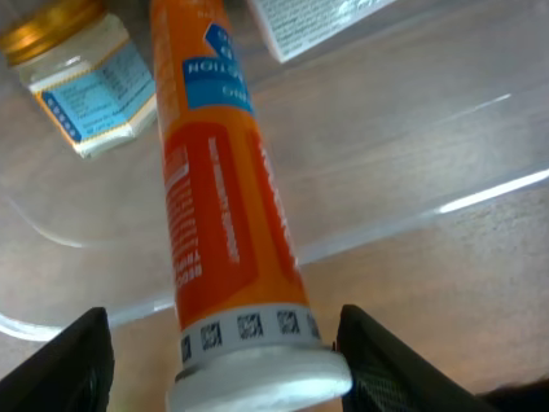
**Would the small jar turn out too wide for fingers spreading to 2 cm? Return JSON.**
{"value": true}

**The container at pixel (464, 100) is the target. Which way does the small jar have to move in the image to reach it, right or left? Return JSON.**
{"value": "right"}

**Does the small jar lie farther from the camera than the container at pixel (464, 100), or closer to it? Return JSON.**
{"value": "closer"}

